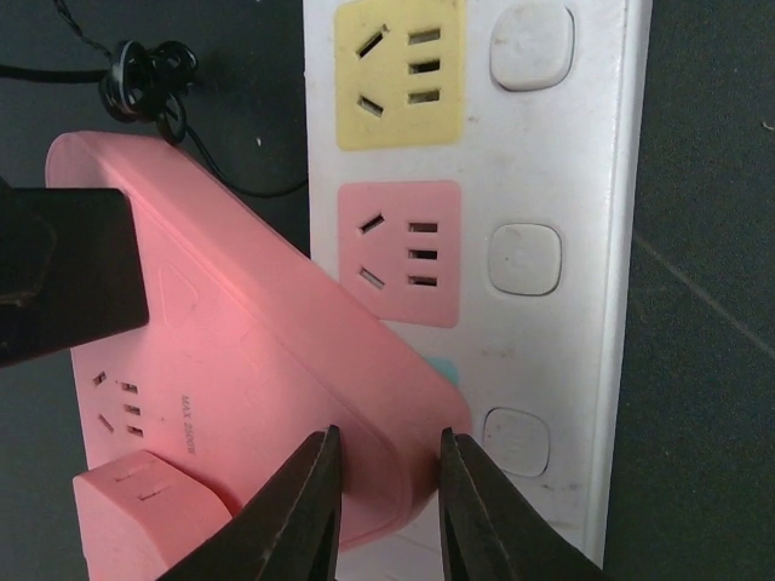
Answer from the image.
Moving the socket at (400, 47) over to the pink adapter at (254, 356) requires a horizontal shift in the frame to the left.
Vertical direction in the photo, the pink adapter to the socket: up.
